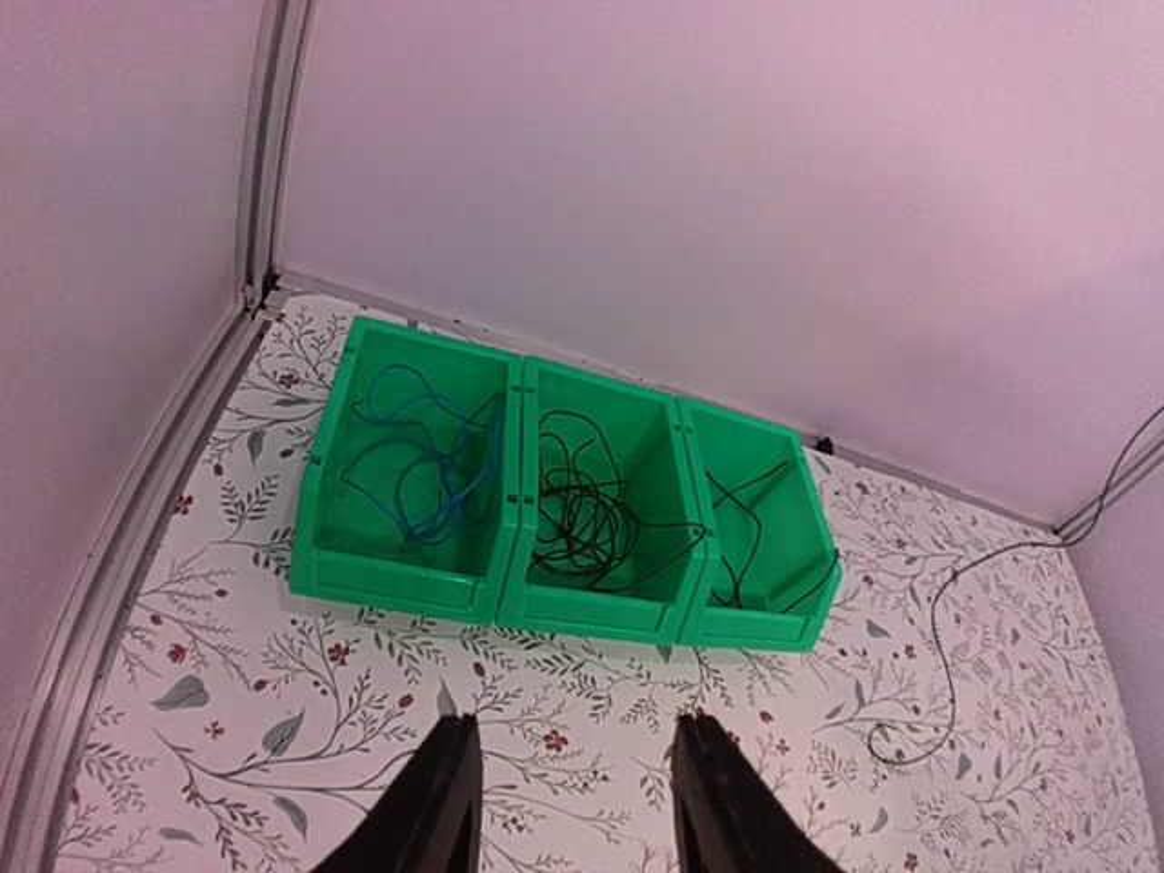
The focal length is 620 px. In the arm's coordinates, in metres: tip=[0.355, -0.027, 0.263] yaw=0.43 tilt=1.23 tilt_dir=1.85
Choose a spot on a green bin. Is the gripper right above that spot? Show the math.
Green bin: pixel (346, 531)
Going straight down, the gripper lands at: (388, 836)
Gap right in the picture ≈ -0.053 m
Gap up in the picture ≈ 0.182 m
Picture right, in the arm's axes = (cos(yaw), sin(yaw)) = (cos(0.43), sin(0.43)) = (0.909, 0.417)
Picture up, in the arm's axes = (-sin(yaw), cos(yaw)) = (-0.417, 0.909)
Move = gap right × picture right + gap up × picture up = -0.053 × (0.909, 0.417) + 0.182 × (-0.417, 0.909) = (-0.124, 0.143) m
Goal = tip + move = (0.355, -0.027) + (-0.124, 0.143) = (0.231, 0.116) m
Length of the move = √((-0.124)² + 0.143²) = 0.189 m
Lined up (within 0.02 m)? 0.189 ≥ 0.02, so no
